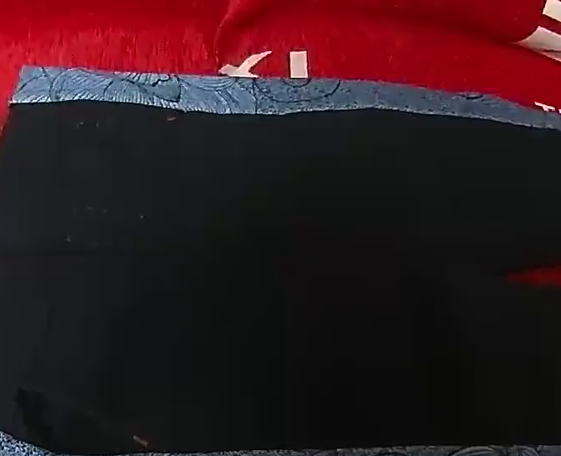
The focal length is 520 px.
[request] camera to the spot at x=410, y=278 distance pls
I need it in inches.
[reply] 14 in
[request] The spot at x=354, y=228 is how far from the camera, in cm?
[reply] 38 cm
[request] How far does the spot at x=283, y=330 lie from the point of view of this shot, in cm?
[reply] 33 cm
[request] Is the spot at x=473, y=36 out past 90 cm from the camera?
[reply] no
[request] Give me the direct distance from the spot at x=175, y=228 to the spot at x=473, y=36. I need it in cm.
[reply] 43 cm
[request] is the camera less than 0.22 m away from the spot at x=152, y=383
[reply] no
